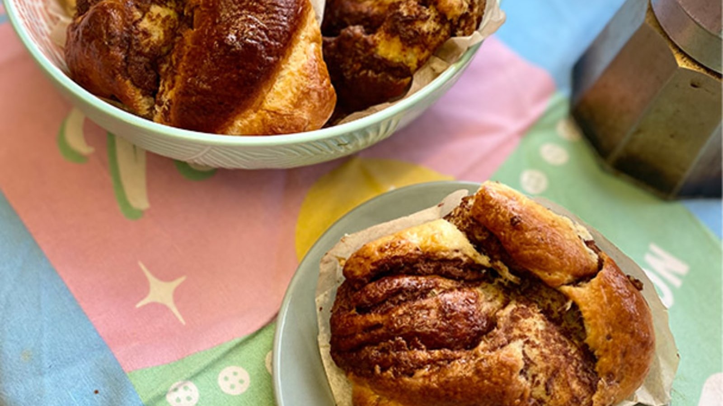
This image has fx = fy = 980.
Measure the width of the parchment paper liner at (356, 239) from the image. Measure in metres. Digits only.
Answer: 0.120
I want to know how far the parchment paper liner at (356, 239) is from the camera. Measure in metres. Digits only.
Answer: 0.337
